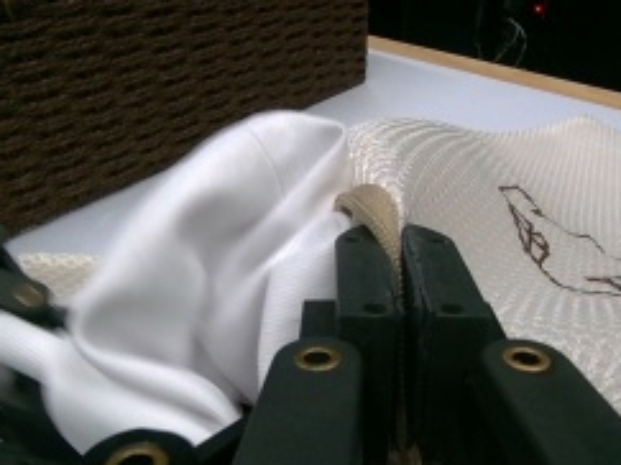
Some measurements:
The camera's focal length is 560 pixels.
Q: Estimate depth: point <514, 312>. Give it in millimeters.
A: It's roughly 216 millimeters from the lens.
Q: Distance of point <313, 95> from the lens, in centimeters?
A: I'd say 43.9 centimeters.
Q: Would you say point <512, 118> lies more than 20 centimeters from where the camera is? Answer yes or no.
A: Yes.
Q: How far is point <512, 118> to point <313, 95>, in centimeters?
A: About 15.3 centimeters.
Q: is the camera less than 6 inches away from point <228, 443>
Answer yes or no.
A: Yes.
